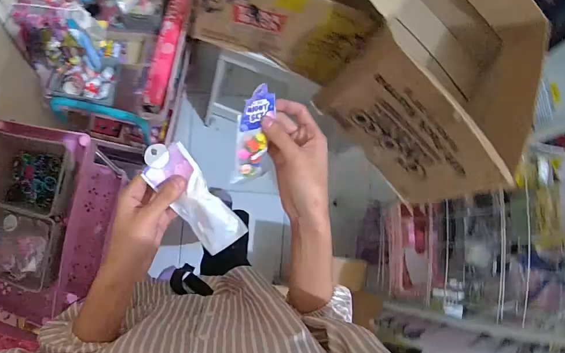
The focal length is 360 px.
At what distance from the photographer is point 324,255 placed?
1.227 feet

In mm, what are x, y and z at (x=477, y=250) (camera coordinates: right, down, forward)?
(517, 187, 805)

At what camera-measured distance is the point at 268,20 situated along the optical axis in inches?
23.99

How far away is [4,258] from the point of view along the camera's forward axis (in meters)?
0.36

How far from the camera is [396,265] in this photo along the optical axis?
1.06 metres

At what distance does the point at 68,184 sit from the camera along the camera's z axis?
434mm

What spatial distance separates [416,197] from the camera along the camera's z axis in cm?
72.1

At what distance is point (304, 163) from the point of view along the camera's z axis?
340 mm

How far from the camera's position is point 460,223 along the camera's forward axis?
807mm

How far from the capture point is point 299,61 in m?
0.74

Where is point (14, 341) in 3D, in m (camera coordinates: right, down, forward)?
(-0.365, 0.256, 0.369)
